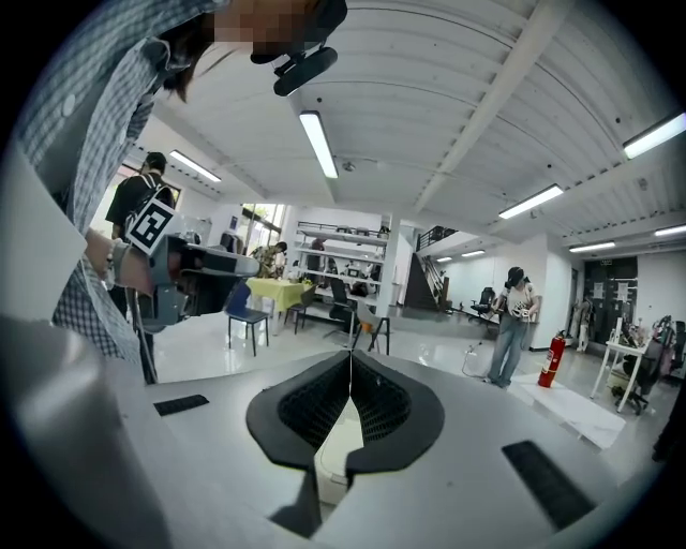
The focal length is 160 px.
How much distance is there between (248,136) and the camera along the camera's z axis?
1772mm

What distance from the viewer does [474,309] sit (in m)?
4.220

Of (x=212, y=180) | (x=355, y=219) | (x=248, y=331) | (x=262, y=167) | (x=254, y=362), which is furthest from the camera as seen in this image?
(x=355, y=219)

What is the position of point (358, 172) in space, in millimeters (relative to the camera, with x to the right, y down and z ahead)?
(137, -1834, 2607)

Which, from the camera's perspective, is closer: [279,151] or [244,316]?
[244,316]

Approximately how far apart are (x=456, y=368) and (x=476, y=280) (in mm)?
3940

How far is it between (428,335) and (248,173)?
17.730ft

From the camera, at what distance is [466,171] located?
1.872m

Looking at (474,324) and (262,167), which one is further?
(474,324)

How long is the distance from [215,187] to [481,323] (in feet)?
28.125

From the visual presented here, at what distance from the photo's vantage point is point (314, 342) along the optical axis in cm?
225.0

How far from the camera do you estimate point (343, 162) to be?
239.3 centimetres

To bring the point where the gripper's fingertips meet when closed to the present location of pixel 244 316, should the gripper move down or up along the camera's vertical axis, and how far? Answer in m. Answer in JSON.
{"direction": "down", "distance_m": 0.410}

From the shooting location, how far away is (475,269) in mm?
4665

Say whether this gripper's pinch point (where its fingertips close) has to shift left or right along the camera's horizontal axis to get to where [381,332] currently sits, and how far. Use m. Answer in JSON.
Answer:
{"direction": "right", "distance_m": 0.380}

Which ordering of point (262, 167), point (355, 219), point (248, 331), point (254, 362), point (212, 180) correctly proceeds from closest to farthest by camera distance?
point (254, 362) → point (248, 331) → point (262, 167) → point (212, 180) → point (355, 219)

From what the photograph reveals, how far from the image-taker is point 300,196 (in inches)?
149.13

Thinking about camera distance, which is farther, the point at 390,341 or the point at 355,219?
the point at 355,219

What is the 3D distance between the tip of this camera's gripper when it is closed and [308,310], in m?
3.350

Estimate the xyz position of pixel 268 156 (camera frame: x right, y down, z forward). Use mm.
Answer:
(-1444, -2086, 2288)

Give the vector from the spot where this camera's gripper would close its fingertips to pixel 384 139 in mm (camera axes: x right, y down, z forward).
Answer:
(449, -1842, 1654)

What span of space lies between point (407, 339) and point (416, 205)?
2.832 metres

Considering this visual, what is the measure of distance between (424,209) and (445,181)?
45.60 inches

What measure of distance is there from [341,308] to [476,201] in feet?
10.528

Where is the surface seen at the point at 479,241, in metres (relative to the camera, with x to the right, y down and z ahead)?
(3.909, -1.004, 4.116)

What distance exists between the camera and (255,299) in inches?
110.60

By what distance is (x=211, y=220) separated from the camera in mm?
3874
